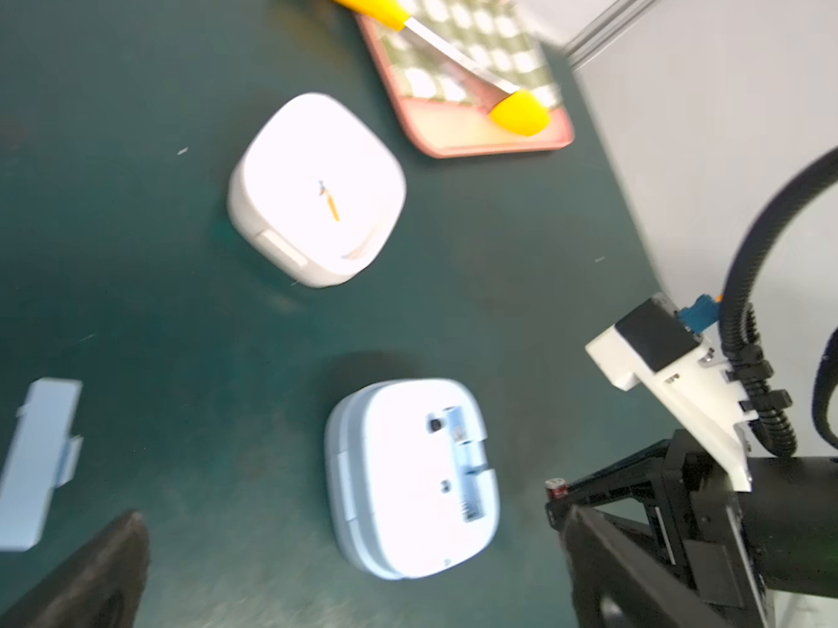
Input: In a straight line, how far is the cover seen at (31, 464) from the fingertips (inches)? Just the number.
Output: 5.5
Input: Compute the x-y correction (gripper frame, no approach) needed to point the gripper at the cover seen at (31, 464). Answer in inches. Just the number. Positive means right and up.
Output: [-4.8, -1.4]
